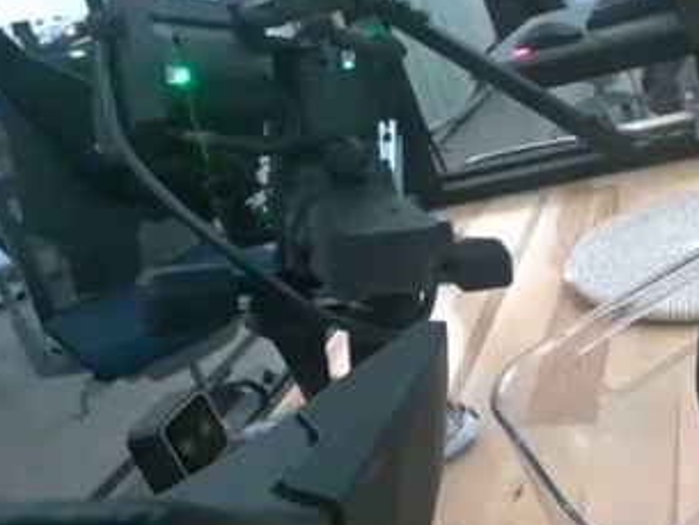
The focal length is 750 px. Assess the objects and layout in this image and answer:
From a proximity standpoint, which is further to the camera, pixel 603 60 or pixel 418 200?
pixel 603 60

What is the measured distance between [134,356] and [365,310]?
1534 millimetres

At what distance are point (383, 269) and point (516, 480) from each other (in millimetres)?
132

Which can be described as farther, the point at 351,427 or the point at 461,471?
the point at 461,471

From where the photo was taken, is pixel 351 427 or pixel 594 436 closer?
pixel 351 427

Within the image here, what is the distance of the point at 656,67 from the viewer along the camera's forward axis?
1.078 meters

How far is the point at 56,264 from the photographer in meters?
2.039

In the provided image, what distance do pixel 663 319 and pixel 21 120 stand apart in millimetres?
1897

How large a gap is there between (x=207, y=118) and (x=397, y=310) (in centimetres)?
12.2

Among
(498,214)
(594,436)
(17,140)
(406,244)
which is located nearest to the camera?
(406,244)

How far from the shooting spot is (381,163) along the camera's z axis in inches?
15.33

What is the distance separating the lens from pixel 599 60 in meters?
1.100

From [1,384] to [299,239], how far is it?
336.9 centimetres

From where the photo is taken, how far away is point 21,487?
2488mm

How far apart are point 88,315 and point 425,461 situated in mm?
2002

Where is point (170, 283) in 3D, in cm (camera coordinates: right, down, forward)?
(-7.8, 0.9, 36.0)

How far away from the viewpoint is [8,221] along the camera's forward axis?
1.990 meters

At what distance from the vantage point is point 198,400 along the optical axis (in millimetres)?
479

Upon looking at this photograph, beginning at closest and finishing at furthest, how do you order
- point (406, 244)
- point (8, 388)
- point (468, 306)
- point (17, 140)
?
point (406, 244), point (468, 306), point (17, 140), point (8, 388)

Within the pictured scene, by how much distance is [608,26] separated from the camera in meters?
1.148

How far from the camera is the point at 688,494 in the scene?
31.6 cm

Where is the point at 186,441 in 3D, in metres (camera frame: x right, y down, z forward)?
(-0.090, 0.103, 0.465)

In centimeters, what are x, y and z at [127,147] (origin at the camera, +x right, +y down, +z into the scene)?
(-9.0, -4.8, 33.3)
